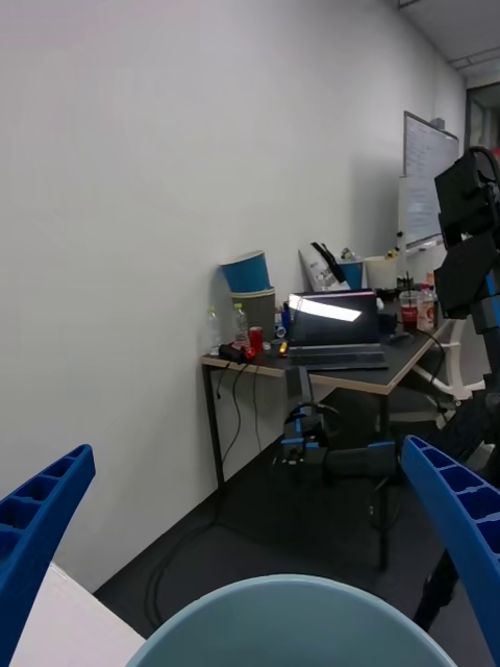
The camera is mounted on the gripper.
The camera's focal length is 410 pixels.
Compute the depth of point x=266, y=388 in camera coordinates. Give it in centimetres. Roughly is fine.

Approximately 206 cm.

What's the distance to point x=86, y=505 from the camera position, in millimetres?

Approximately 1332 mm.

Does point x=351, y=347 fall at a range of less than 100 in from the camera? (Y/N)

Y.

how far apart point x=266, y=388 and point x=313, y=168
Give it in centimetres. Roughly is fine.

Approximately 127 cm.

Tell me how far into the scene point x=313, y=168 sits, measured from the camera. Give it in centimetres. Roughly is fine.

Approximately 231 cm.

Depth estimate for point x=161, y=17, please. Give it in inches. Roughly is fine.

Approximately 56 in.

